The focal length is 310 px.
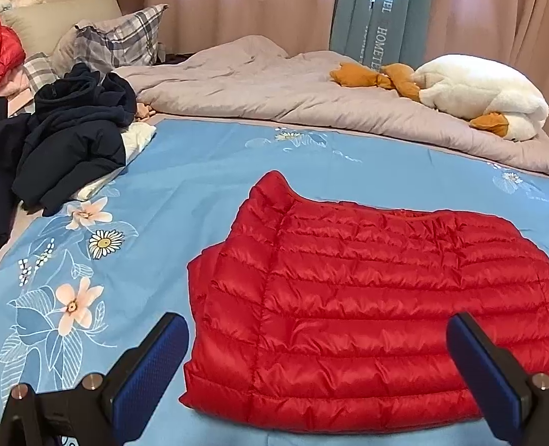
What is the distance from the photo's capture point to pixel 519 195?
1.802ft

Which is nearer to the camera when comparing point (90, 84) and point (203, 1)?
point (90, 84)

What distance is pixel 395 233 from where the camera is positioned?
0.31 metres

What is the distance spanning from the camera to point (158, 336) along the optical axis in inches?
3.73

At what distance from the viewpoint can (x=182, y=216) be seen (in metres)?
0.46

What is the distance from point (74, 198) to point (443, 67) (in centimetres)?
103.0

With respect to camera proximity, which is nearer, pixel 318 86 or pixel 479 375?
pixel 479 375

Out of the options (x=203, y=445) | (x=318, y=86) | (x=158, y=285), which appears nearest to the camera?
(x=203, y=445)

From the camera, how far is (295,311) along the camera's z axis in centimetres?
23.8

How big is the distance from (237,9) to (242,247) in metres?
1.45

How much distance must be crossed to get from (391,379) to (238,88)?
842mm

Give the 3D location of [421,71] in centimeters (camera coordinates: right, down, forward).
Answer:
(45.4, -49.6, 82.2)

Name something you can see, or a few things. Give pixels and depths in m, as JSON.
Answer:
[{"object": "blue floral sheet", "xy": [200, 181], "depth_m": 0.542}, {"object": "grey duvet", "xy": [295, 96], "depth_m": 0.794}, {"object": "white plush goose", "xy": [481, 96], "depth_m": 0.703}, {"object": "red jacket", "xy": [386, 321], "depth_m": 0.223}]

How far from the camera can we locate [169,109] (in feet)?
2.69

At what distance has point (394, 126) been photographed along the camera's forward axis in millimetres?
725

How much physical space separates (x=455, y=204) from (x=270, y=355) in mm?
472

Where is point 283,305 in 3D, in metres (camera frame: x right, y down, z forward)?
(0.006, 0.066, 0.239)

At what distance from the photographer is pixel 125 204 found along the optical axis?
1.598 ft
